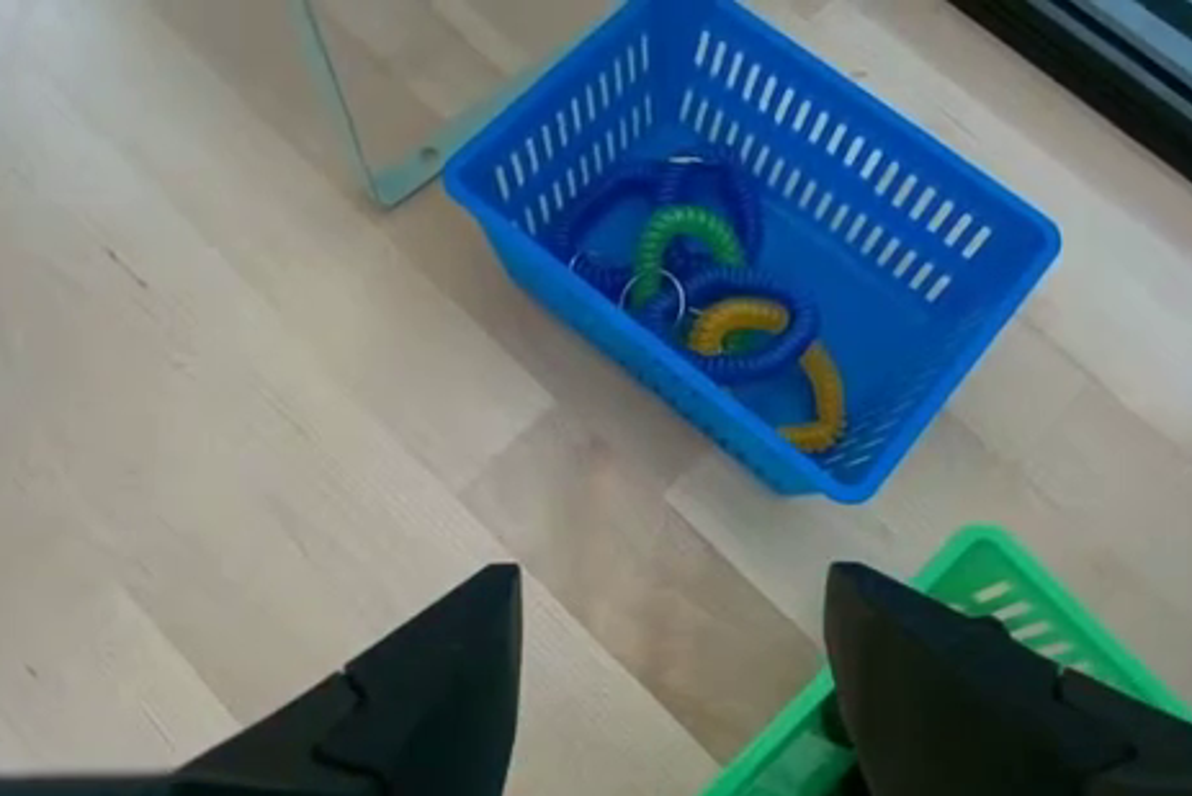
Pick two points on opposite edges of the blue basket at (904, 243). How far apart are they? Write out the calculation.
Actual size ≈ 15.3 cm
Edge pixels: (546, 73), (954, 388)
Size in pixels = √((954 − 546)² + (388 − 73)²) = 515 px
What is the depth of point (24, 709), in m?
0.247
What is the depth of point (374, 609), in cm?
26.1
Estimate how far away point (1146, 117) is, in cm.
32.3
